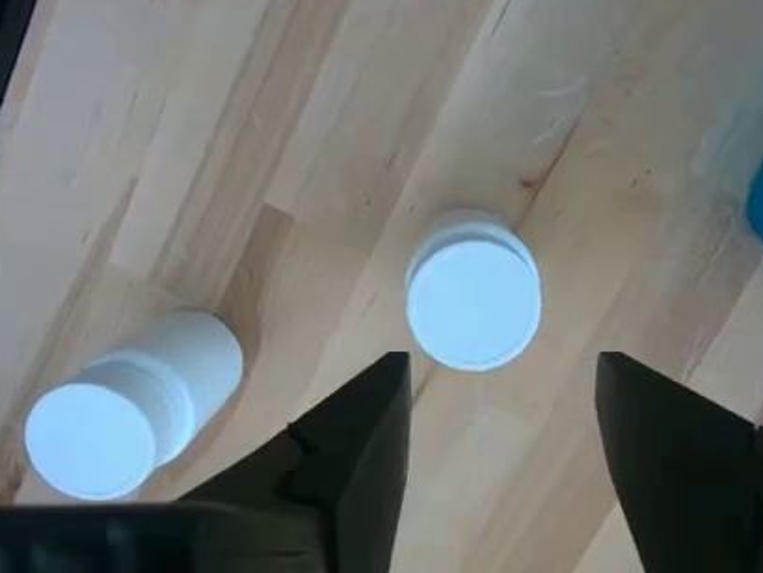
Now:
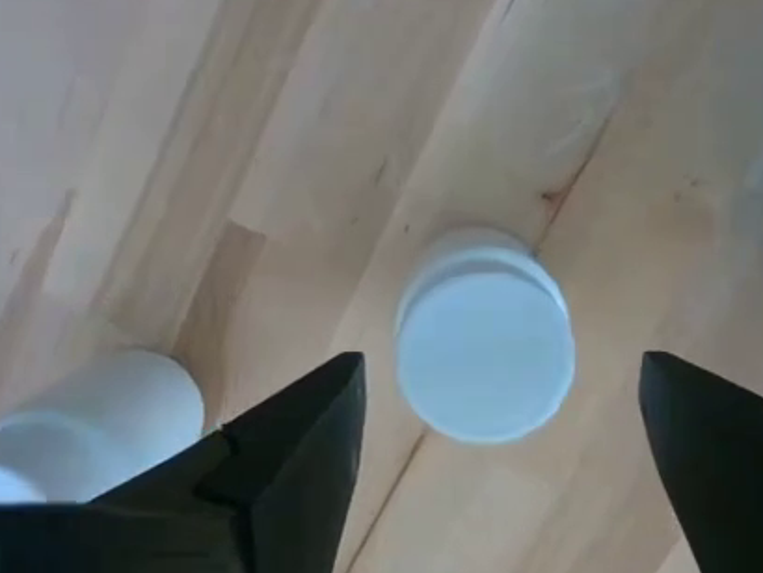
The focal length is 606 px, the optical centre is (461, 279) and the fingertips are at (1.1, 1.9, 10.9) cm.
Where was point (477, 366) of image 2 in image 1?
[469, 310]
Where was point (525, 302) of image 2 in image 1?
[506, 267]
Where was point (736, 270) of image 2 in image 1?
[682, 244]
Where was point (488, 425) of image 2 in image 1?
[477, 353]
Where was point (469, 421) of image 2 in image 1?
[464, 351]
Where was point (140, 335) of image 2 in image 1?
[190, 298]
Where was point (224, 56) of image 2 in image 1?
[262, 66]
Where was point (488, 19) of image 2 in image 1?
[479, 36]
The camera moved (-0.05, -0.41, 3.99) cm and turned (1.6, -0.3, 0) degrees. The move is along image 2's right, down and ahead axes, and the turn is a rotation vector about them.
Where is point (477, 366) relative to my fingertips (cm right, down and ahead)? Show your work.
Match in image 1: (469, 310)
Lens distortion: small
With the camera's turn undone = (469, 310) rotated by (-1.6, 0.3, 0) degrees = (472, 327)
Shift in y = 327 - 366 = -39 px
Pixels from centre = 327 - 279 = 48 px
Depth = (focal length * move down - pixels from centre * move ahead) / shift = (606 * (-0.41) - 48 * 3.99) / (-39) = (-248.46 - 191.52) / (-39) = -439.98 / (-39) = 11.3 cm
Right of the camera = (x - centre x) * depth / focal length = (477 - 461) * 11.3 / 606 = 0.3 cm
Down from the camera = (y - centre y) * depth / focal length = (366 - 279) * 11.3 / 606 = 1.6 cm
Offset = (right, down, depth) - fingertips = (0.3, 1.6, 11.3) - (1.1, 1.9, 10.9) = (-0.8, -0.3, 0.4) cm
Is that point where the fingertips would close? yes
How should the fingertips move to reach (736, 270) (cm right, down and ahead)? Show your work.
Match in image 1: (682, 244)
Lens distortion: small
With the camera's turn undone = (682, 244) rotated by (-1.6, 0.3, 0) degrees = (685, 261)
Shift in x = 685 - 736 = -51 px
Pixels from centre = 685 - 461 = 224 px
Depth = (focal length * move right - pixels from centre * move ahead) / shift = (606 * (-0.05) - 224 * 3.99) / (-51) = (-30.3 - 893.76) / (-51) = -924.06 / (-51) = 18.1 cm
Right of the camera = (x - centre x) * depth / focal length = (736 - 461) * 18.1 / 606 = 8.2 cm
Down from the camera = (y - centre y) * depth / focal length = (270 - 279) * 18.1 / 606 = -0.3 cm
Offset = (right, down, depth) - fingertips = (8.2, -0.3, 18.1) - (1.1, 1.9, 10.9) = (7.1, -2.2, 7.2) cm
Is that point where the fingertips would close? no
